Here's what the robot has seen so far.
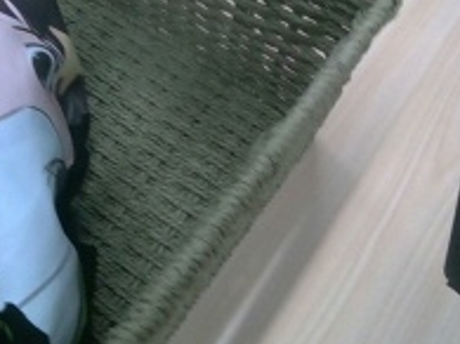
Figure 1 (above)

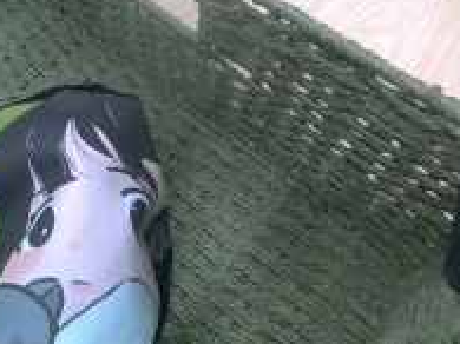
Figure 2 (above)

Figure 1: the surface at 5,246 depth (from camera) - 0.17m.
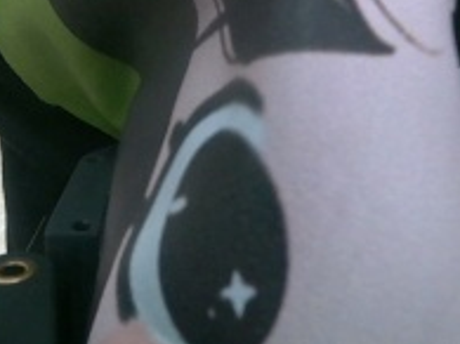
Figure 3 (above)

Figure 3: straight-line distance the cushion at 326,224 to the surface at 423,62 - 0.02m.
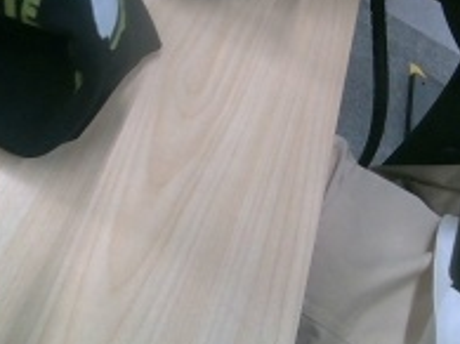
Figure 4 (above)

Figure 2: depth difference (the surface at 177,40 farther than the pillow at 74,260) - 0.09m.
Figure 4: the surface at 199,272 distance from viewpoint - 0.19m.
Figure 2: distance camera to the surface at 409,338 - 0.21m.
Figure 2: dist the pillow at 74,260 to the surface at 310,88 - 0.12m.
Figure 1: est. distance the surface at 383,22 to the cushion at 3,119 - 0.14m.
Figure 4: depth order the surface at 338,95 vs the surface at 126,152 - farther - The surface at 338,95.
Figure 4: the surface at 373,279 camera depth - 0.30m.
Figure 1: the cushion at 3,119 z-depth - 0.19m.
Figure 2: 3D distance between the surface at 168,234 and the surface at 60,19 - 0.17m.
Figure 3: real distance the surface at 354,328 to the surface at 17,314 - 0.04m.
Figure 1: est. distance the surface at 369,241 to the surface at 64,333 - 0.17m.
